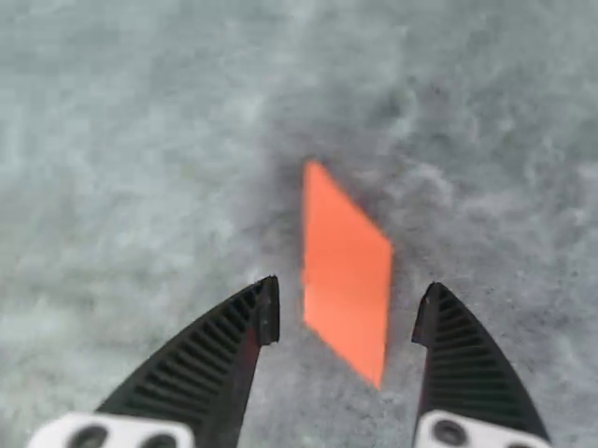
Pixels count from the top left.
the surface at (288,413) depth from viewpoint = 5.7 inches.
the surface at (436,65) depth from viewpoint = 4.7 inches.
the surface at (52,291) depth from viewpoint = 5.4 inches.
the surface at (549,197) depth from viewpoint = 5.0 inches.
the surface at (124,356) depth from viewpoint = 5.6 inches.
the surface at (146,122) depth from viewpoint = 4.9 inches.
